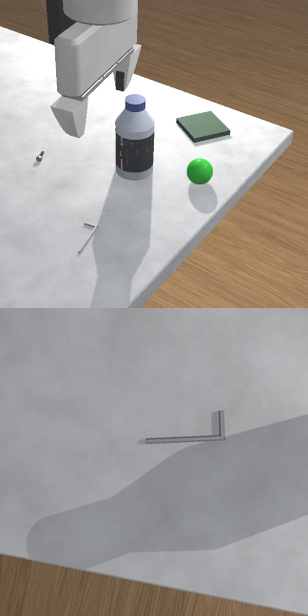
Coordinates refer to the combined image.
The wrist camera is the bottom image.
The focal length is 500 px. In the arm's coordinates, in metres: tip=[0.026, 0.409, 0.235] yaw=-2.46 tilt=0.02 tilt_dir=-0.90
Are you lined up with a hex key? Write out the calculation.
Hex key: at (194, 438)
Spot straight below the gripper: (174, 478)
Offset right in the image ≈ 0.014 m
Offset up in the image ≈ 0.028 m
Image right, in the arm's axes = (cos(yaw), sin(yaw)) = (cos(-2.46), sin(-2.46)) = (-0.777, -0.630)
Image up, in the arm's axes = (-sin(yaw), cos(yaw)) = (0.630, -0.777)
Move = offset right · image right + offset up · image up = 0.014 · (-0.777, -0.630) + 0.028 · (0.630, -0.777) = (0.007, -0.031) m
New position = tip + move = (0.026, 0.409) + (0.007, -0.031) = (0.033, 0.378) m
Length of the move = √(0.007² + (-0.031)²) = 0.032 m
Lined up (within 0.02 m)? 0.032 ≥ 0.02, so no
